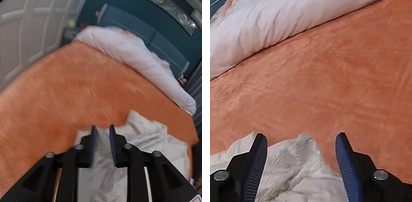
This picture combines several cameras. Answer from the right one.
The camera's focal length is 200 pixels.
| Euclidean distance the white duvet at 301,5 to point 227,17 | 395 millimetres. |
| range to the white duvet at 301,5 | 707 millimetres. |
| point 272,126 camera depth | 455 millimetres. |
